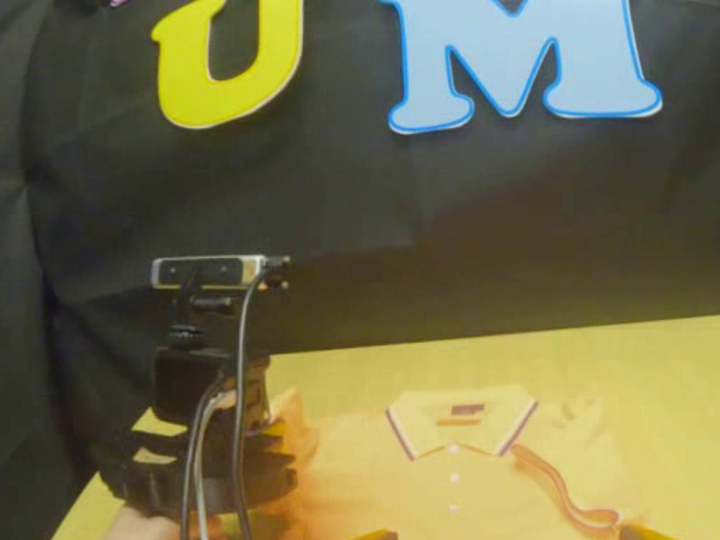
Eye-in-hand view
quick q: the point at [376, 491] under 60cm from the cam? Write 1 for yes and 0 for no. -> 1
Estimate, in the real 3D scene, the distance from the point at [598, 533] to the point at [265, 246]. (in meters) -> About 0.596m apart.
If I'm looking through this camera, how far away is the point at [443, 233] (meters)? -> Around 0.603m.
